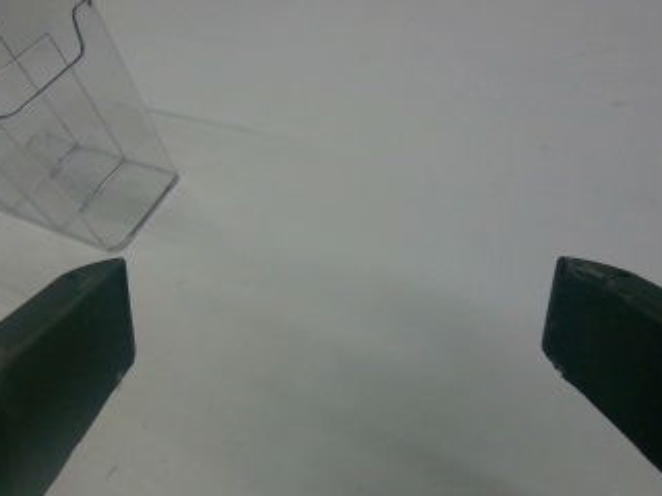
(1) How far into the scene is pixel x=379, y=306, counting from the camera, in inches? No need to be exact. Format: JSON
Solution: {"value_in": 7}
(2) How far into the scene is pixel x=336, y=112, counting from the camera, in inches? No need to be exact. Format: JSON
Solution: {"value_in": 10}
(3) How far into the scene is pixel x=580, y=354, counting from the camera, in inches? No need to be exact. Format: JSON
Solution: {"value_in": 3}
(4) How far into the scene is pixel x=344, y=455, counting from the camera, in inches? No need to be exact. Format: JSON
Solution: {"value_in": 6}
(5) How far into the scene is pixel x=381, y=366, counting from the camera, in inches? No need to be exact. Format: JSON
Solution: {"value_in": 7}
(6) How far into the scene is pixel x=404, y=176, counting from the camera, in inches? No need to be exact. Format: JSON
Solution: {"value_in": 9}
